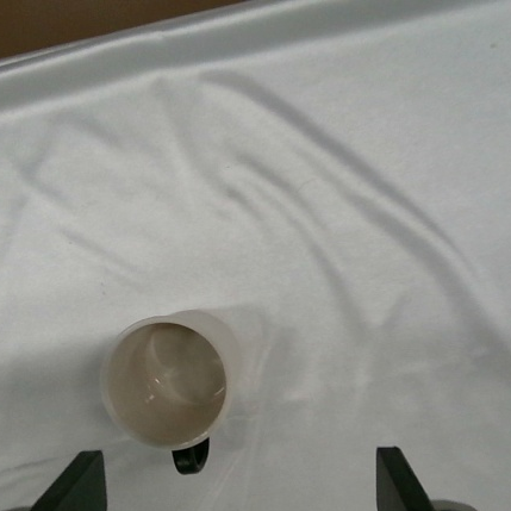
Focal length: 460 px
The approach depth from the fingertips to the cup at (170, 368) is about 23.5 cm.
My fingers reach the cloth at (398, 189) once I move 11.8 cm to the right, 11.5 cm up and 23.4 cm forward.
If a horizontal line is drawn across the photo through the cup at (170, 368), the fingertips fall below it.
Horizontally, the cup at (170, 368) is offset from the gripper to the left.
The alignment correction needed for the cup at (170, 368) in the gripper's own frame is 7.6 cm to the left and 3.8 cm down.
